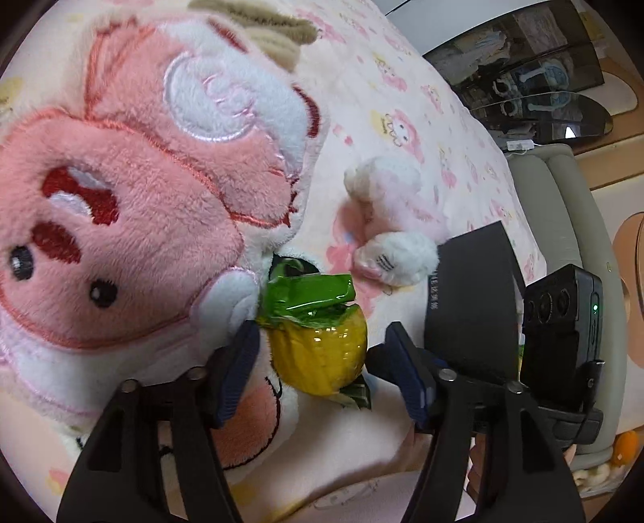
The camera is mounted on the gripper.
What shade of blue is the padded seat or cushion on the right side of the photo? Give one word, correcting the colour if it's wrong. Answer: Green
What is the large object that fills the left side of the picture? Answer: It is a big pink and white plush toy with an animal face.
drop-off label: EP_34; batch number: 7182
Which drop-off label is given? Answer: The drop-off label is EP_34.
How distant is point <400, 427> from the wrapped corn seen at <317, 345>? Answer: 0.152 m.
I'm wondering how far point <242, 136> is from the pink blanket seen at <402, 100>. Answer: 0.370 m.
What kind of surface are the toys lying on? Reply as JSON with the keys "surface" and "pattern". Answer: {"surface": "soft fabric or blanket", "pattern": "small cartoon characters"}
